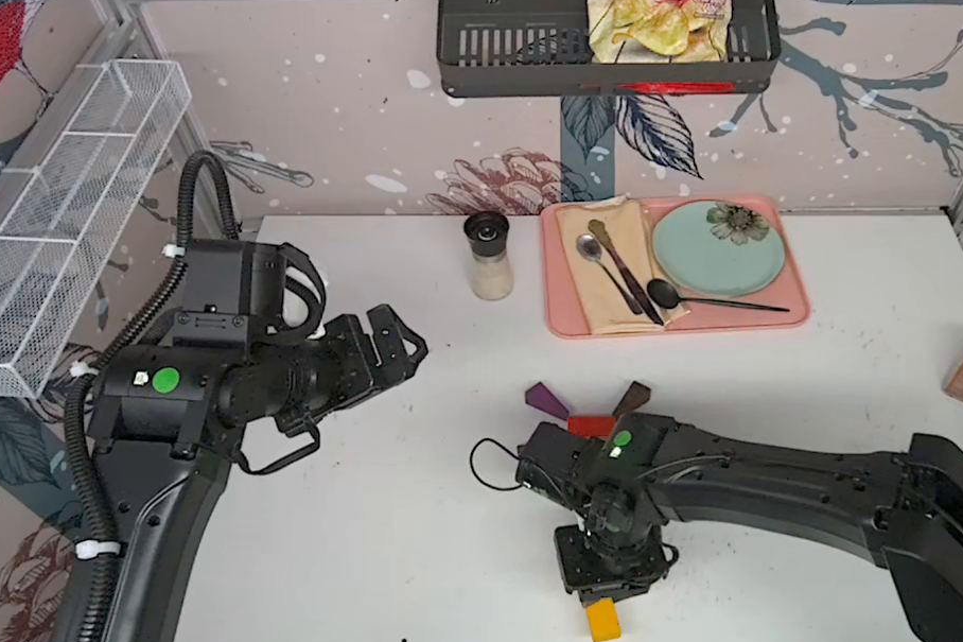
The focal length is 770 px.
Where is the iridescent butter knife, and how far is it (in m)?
(650, 310), 1.104 m
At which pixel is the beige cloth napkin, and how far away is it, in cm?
(605, 308), 110.6 cm
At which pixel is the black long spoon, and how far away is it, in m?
(662, 292), 1.108 m
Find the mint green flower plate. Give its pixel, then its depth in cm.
(699, 248), 117.4 cm
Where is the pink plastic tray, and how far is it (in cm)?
(637, 266), 115.3 cm
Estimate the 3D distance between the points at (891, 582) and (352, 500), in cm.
65.1
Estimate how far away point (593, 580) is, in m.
0.720
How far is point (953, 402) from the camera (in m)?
1.014
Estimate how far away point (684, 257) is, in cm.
115.2
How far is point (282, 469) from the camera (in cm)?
55.3
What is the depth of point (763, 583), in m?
0.862
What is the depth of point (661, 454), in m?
0.599
